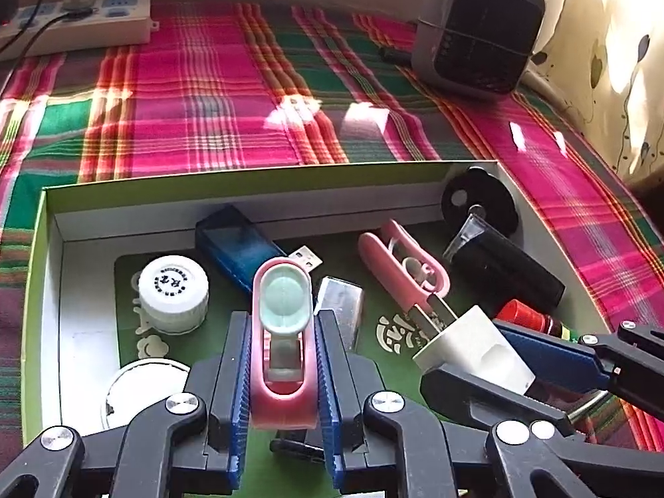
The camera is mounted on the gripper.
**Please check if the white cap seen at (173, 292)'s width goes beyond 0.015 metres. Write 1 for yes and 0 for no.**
1

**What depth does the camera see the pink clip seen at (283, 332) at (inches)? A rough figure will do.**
roughly 4 inches

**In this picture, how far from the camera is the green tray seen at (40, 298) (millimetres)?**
roughly 131 millimetres

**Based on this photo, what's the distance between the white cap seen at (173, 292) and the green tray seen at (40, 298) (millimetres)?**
roughly 51 millimetres

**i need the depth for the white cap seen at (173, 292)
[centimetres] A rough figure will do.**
roughly 15 centimetres

